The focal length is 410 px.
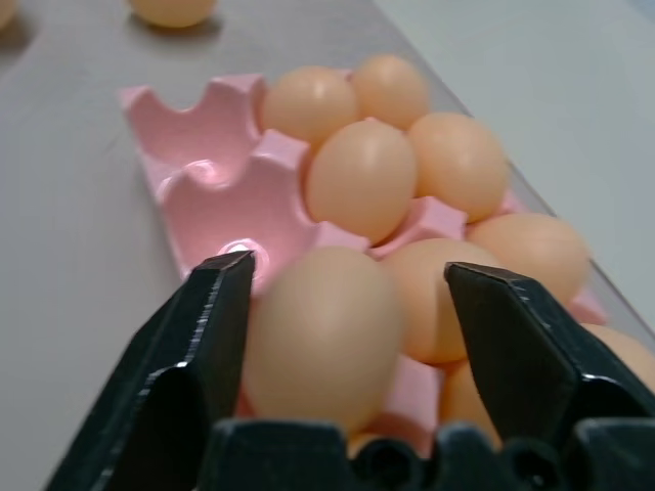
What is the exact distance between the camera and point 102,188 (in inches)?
5.95

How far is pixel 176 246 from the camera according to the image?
123mm

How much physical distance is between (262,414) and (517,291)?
6.2cm

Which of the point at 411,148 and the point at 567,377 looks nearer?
the point at 567,377

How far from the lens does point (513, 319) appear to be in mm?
72

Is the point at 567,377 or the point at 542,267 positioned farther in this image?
the point at 542,267

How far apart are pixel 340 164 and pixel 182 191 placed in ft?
0.173

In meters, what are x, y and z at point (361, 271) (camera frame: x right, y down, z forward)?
(0.010, 0.007, 0.103)

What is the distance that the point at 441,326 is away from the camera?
0.110 metres

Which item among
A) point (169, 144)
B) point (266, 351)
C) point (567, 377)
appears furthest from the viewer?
point (169, 144)

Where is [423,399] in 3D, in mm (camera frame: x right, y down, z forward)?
(26, 40, 103)

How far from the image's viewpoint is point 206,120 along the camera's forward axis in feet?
0.519

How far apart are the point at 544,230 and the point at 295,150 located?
93 mm

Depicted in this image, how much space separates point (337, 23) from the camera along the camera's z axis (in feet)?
0.882

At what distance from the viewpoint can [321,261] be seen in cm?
10.1

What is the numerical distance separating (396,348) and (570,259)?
78mm

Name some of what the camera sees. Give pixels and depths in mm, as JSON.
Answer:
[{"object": "egg", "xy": [322, 338], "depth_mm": 89}]

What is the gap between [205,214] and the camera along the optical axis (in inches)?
5.28
